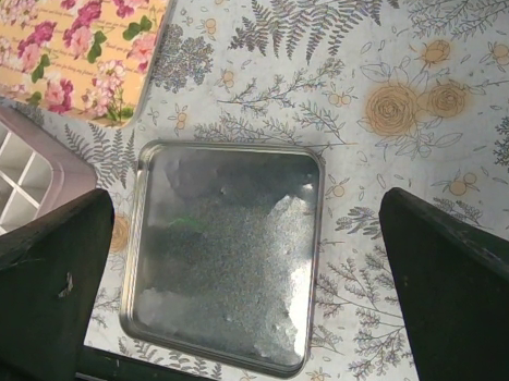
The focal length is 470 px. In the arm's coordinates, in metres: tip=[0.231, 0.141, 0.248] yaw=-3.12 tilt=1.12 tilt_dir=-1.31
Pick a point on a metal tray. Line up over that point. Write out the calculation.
Metal tray: at (226, 218)
Going straight down, the gripper lands at: (386, 218)
Offset right in the image ~ -0.139 m
Offset up in the image ~ 0.003 m
Image right, in the arm's axes = (cos(yaw), sin(yaw)) = (cos(-3.12), sin(-3.12)) = (-1.000, -0.022)
Image up, in the arm's axes = (-sin(yaw), cos(yaw)) = (0.022, -1.000)
Move = offset right * image right + offset up * image up = -0.139 * (-1.000, -0.022) + 0.003 * (0.022, -1.000) = (0.139, 0.000) m
Goal = tip + move = (0.231, 0.141) + (0.139, 0.000) = (0.370, 0.141) m
Length of the move = sqrt(0.139**2 + 0.000**2) = 0.139 m
Lined up to begin with (within 0.02 m)? 0.139 >= 0.02, so no
